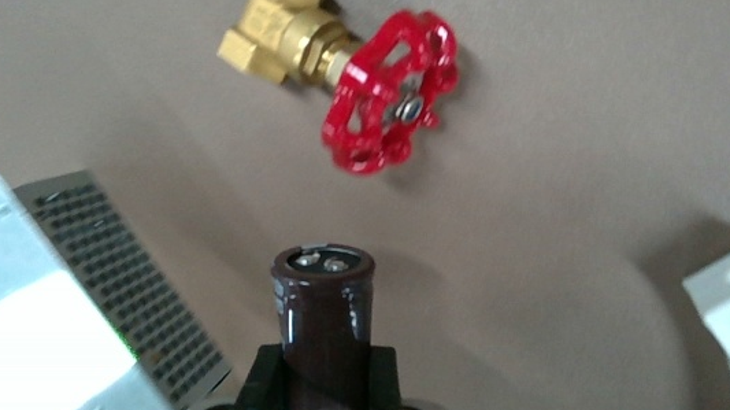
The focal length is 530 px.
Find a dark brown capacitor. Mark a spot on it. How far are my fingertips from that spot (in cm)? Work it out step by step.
Where the fingertips would meet: at (325, 395), depth: about 16.4 cm
Dark brown capacitor: at (322, 314), depth: about 14.8 cm
Forward = object depth - fingertip depth = 14.8 - 16.4 = -1.6 cm
Right of the fingertips: about 0.0 cm
Down from the fingertips: about -2.9 cm
Straight-line distance = sqrt(forward^2 + right^2 + down^2) = sqrt((-1.6)^2 + 0.0^2 + (-2.9)^2) = 3.3 cm
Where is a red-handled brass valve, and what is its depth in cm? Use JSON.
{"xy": [388, 92], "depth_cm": 13.9}
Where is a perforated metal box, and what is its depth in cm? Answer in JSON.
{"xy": [54, 300], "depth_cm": 19.7}
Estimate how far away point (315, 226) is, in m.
0.202
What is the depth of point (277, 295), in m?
0.156
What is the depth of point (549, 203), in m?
0.176
